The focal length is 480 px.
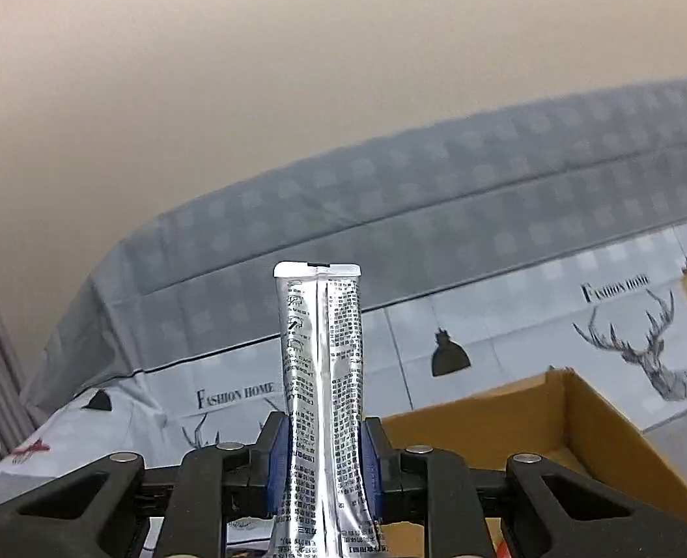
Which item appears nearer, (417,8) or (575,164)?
(575,164)

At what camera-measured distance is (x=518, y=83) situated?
0.842 metres

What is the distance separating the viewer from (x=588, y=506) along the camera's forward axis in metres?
0.072

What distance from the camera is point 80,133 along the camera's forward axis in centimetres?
90.6

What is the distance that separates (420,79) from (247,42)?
0.342 m

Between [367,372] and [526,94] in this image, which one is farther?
[526,94]

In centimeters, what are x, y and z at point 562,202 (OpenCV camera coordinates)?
(34.3, -12.4, 70.0)

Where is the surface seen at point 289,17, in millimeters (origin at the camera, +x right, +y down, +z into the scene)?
(-101, -513, 850)

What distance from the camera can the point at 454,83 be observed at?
2.797 feet

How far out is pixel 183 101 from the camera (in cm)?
88.7

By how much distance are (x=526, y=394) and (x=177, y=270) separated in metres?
0.562

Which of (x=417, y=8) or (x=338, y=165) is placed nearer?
(x=338, y=165)

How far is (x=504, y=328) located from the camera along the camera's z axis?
2.214ft

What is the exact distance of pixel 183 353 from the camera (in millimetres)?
747

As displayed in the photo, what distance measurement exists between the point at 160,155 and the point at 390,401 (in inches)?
25.59

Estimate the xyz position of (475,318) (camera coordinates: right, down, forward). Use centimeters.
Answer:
(19.2, 5.6, 68.6)

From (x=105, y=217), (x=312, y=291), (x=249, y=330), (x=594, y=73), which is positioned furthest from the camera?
(x=105, y=217)

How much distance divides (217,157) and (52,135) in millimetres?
410

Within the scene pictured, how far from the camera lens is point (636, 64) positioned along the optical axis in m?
0.809

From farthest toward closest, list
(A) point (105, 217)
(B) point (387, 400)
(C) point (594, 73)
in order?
(A) point (105, 217) > (C) point (594, 73) > (B) point (387, 400)

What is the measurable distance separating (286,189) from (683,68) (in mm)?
896

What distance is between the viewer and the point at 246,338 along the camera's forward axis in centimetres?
73.6

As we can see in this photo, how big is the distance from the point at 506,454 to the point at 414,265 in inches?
12.54
